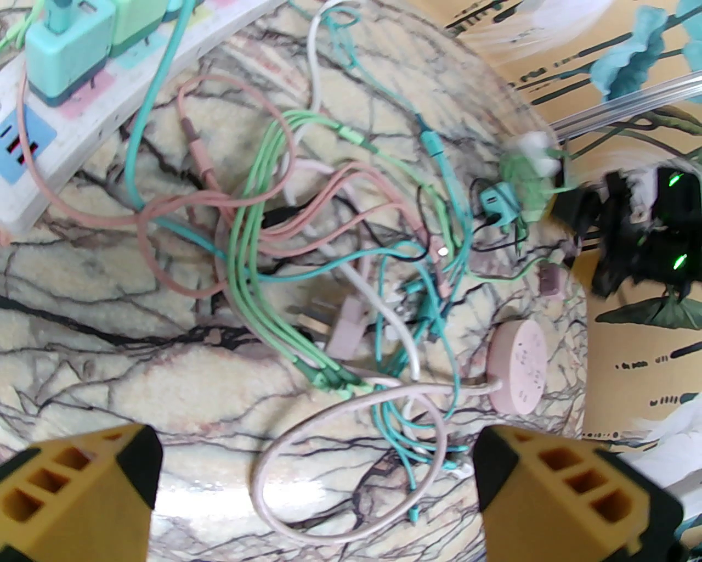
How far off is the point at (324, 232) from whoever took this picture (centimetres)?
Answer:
23.7
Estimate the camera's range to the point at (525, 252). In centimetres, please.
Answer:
41.0
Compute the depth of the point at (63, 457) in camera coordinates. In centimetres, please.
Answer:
6.3
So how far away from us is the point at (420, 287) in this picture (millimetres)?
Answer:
275
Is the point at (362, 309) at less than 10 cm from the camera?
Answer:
Nope
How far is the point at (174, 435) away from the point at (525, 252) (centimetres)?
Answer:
42.9
